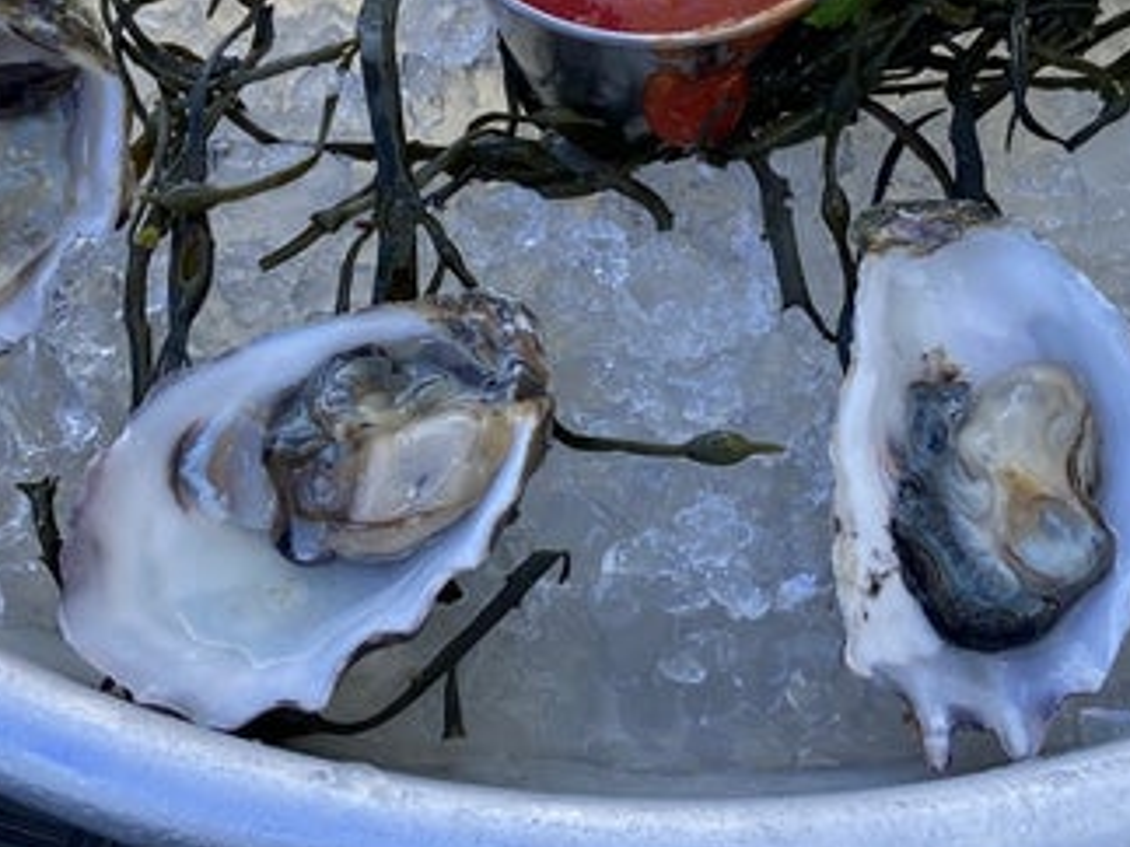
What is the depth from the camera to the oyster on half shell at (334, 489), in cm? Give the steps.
Opposite edges: (117, 690), (508, 299)
True size parallel to the image plane ≈ 6.8 cm
Size in pixels = √((508 - 117)² + (690 - 299)²) = 553 px
Focal length ≈ 2350 px
Depth = focal length × true size / size in pixels = 2350 × 6.8 / 553 = 28.9 cm
